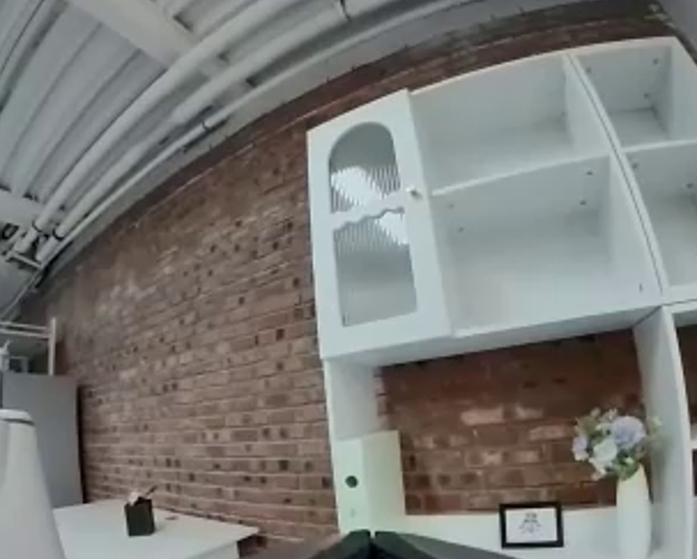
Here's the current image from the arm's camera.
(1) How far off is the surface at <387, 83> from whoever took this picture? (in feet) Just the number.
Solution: 4.7
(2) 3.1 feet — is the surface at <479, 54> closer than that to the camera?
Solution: No
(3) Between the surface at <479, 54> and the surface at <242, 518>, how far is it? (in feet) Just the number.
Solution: 6.8
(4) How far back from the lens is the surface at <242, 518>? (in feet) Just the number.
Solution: 3.7
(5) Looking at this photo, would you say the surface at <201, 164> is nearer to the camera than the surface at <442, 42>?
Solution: No
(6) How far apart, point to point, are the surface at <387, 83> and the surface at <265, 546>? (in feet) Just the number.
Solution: 6.3
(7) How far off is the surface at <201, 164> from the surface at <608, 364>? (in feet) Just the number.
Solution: 6.8
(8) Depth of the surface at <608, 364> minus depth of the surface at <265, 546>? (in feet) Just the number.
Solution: -1.0
